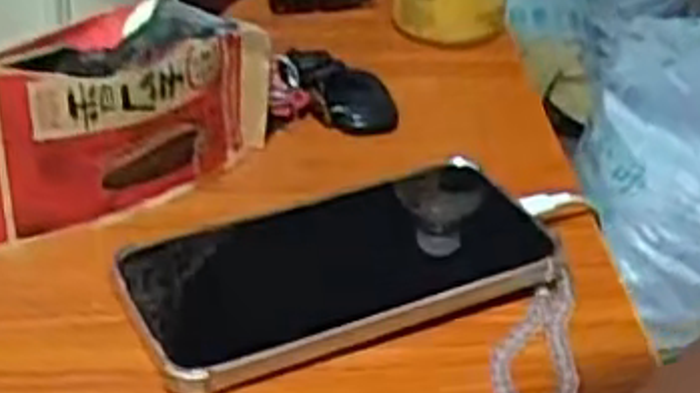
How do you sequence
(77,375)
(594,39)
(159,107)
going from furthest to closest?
(594,39), (159,107), (77,375)

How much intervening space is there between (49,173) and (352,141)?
0.514 feet

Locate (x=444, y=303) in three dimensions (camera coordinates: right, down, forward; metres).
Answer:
(0.036, 0.041, 0.429)

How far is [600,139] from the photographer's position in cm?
108.6

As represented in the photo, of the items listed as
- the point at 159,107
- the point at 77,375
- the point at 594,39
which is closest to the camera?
the point at 77,375

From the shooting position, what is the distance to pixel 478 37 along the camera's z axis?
2.147 ft

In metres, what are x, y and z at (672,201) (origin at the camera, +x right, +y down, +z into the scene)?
(0.297, 0.005, 1.025)

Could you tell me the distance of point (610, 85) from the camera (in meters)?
1.07

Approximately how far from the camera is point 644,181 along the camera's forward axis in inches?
41.16

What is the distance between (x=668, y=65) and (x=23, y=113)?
76.0 centimetres

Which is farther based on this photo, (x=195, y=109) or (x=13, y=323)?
(x=195, y=109)

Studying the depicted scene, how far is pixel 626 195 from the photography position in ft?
3.46

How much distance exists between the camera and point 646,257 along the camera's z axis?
103.6cm

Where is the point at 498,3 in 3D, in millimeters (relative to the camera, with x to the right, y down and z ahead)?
(85, -111, 646)

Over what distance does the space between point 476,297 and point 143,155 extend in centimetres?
15.3

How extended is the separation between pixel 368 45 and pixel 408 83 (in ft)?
0.28

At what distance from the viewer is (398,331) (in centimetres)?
42.3

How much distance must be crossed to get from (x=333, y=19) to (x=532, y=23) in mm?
979

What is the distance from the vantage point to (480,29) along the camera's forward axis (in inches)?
25.78

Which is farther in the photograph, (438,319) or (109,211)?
(109,211)

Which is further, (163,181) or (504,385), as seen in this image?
(163,181)

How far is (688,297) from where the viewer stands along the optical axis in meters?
1.04

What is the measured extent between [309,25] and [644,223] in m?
0.49
